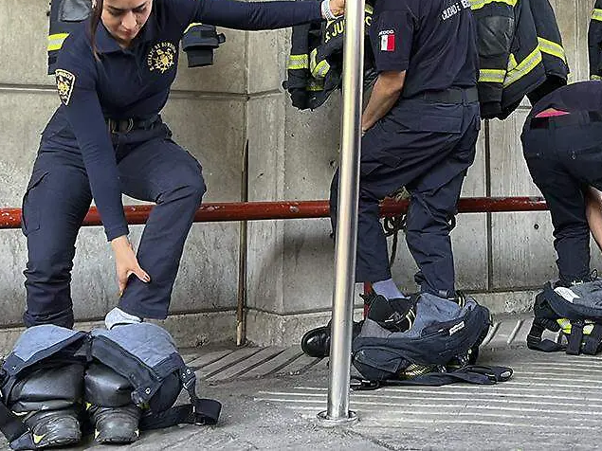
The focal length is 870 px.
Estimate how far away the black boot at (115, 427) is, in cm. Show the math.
Endpoints: (90, 417), (140, 417)
True size: about 13.2 cm
Size in the image = 140 - 90 = 50 px
Distance = focal length * true size / size in the image = 870 * 13.2 / 50 = 229.7 cm
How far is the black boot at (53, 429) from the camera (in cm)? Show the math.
Endpoints: (27, 430), (81, 423)
True size: about 14.0 cm
Size in the image = sqrt((81 - 27)^2 + (430 - 423)^2) = 54 px
Distance = focal length * true size / size in the image = 870 * 14.0 / 54 = 225.6 cm
